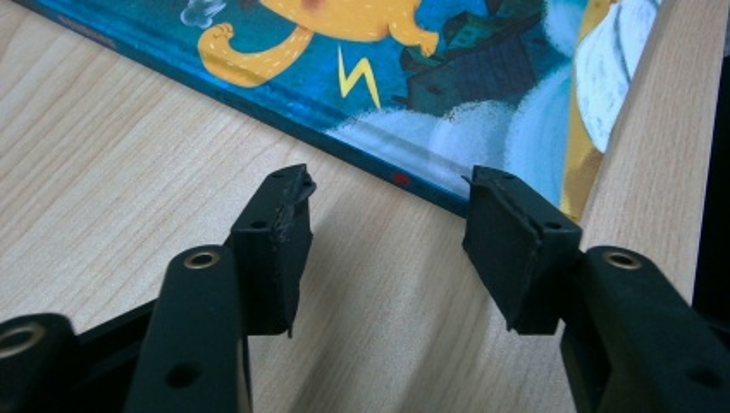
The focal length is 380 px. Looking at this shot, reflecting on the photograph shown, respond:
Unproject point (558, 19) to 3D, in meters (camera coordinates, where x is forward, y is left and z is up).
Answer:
(0.150, -0.078, 0.076)

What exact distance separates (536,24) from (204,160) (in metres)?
0.134

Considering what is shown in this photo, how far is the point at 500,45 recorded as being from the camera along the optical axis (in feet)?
0.449

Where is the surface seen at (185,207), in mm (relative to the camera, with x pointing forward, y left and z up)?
(112, 54, 0)

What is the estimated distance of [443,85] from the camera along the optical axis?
0.408 feet

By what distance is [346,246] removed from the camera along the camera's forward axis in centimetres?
10.9

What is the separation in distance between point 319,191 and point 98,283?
6.6 cm

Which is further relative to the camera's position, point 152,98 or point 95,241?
point 152,98

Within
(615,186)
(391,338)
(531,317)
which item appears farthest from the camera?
(615,186)

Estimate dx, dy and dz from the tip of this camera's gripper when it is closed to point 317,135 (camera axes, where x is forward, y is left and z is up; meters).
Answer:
(0.014, 0.020, 0.019)

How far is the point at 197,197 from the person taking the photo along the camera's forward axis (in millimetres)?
113

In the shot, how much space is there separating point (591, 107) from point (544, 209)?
0.265 ft

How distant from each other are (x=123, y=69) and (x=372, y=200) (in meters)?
0.105

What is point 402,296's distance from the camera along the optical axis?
0.103 m

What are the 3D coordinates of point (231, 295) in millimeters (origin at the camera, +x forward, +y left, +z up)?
(59, 21, -14)

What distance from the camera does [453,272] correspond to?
106 millimetres

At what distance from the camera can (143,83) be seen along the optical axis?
133mm

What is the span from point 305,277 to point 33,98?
0.117 metres

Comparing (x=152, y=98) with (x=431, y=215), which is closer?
(x=431, y=215)

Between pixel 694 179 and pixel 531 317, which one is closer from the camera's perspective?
pixel 531 317

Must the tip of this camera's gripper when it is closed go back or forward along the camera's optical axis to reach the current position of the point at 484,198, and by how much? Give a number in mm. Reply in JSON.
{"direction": "back", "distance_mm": 21}

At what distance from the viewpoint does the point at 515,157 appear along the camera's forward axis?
110mm

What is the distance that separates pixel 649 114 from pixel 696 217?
0.135 ft

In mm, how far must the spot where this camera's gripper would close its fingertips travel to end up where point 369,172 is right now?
14

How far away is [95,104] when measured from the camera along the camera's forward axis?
0.128m

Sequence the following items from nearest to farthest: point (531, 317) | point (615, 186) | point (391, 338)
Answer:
point (531, 317) < point (391, 338) < point (615, 186)

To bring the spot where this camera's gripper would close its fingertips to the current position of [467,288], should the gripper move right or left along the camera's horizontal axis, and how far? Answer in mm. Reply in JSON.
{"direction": "right", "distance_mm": 24}
